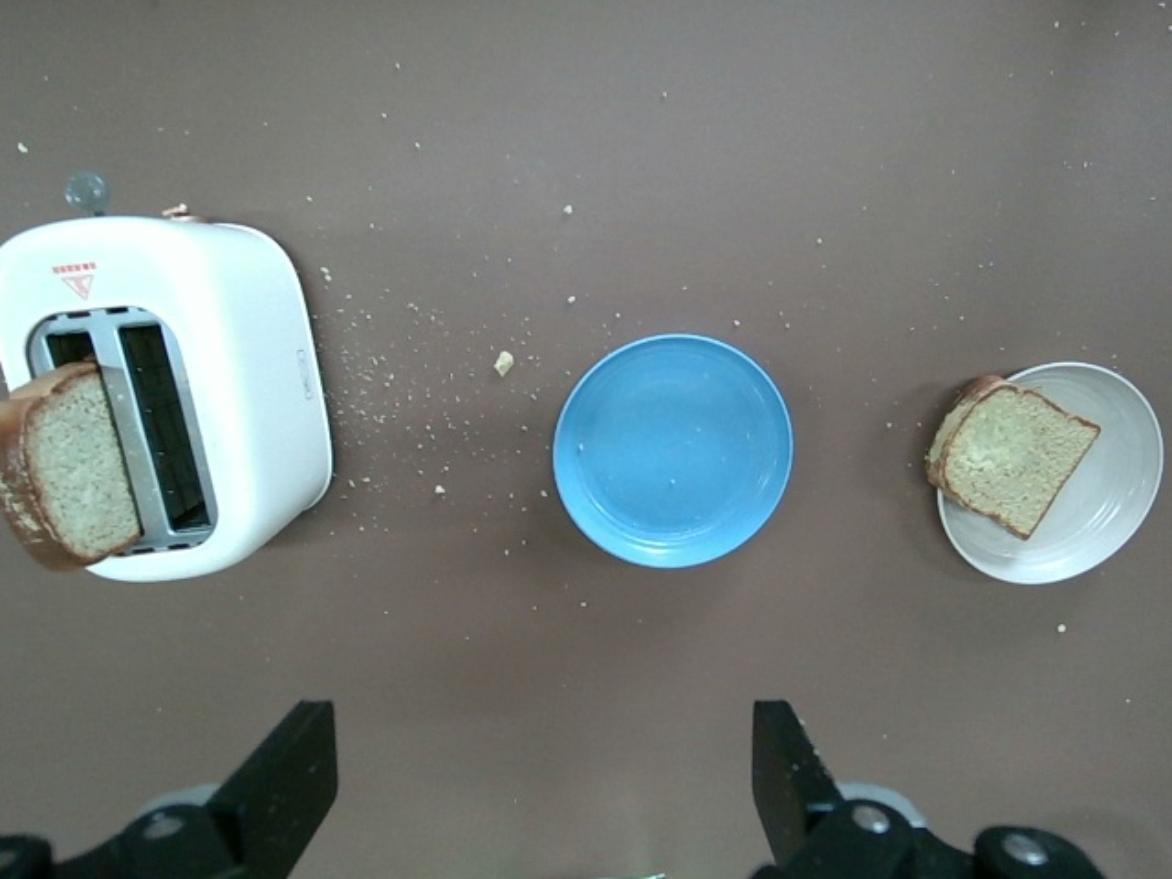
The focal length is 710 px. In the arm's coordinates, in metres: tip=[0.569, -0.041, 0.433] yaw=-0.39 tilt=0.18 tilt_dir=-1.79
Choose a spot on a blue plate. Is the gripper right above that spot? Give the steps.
Blue plate: pixel (672, 440)
Where the gripper would land: (563, 384)
Gap right in the picture ≈ 0.091 m
Gap up in the picture ≈ -0.048 m
Picture right, in the arm's axes = (cos(yaw), sin(yaw)) = (cos(-0.39), sin(-0.39)) = (0.925, -0.380)
Picture up, in the arm's axes = (-sin(yaw), cos(yaw)) = (0.380, 0.925)
Move = gap right × picture right + gap up × picture up = 0.091 × (0.925, -0.380) + (-0.048) × (0.380, 0.925) = (0.066, -0.079) m
Target = tip + move = (0.569, -0.041) + (0.066, -0.079) = (0.635, -0.120) m
Distance to move = √(0.066² + (-0.079)²) = 0.103 m
Lined up (within 0.02 m)? 0.103 ≥ 0.02, so no
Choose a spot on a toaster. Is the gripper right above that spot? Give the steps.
Toaster: pixel (189, 315)
Where the gripper would land: (563, 384)
Gap right in the picture ≈ -0.213 m
Gap up in the picture ≈ 0.074 m
Picture right, in the arm's axes = (cos(yaw), sin(yaw)) = (cos(-0.39), sin(-0.39)) = (0.925, -0.380)
Picture up, in the arm's axes = (-sin(yaw), cos(yaw)) = (0.380, 0.925)
Move = gap right × picture right + gap up × picture up = -0.213 × (0.925, -0.380) + 0.074 × (0.380, 0.925) = (-0.169, 0.149) m
Target = tip + move = (0.569, -0.041) + (-0.169, 0.149) = (0.400, 0.108) m
Distance to move = √((-0.169)² + 0.149²) = 0.225 m
Lined up (within 0.02 m)? 0.225 ≥ 0.02, so no
